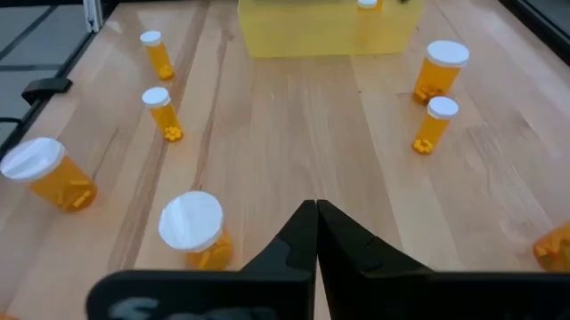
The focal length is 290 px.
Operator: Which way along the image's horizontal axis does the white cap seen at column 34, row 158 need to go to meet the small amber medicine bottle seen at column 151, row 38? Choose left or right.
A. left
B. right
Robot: B.
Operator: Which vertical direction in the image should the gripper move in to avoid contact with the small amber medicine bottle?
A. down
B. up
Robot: A.
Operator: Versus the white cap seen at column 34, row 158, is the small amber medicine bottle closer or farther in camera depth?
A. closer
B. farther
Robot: B.
